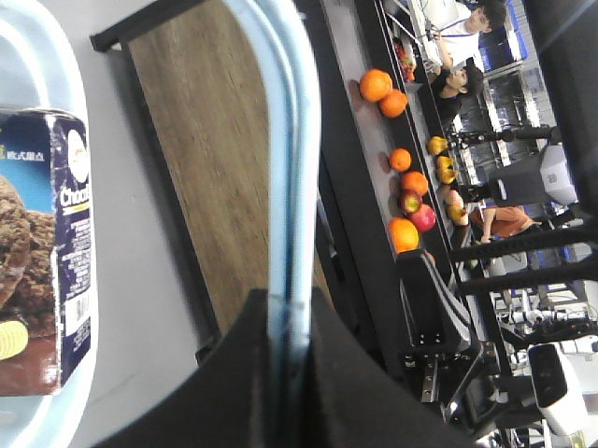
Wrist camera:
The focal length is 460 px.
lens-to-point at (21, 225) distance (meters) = 0.213
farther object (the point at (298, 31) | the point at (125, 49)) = point at (125, 49)
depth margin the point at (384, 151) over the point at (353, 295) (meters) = 0.271
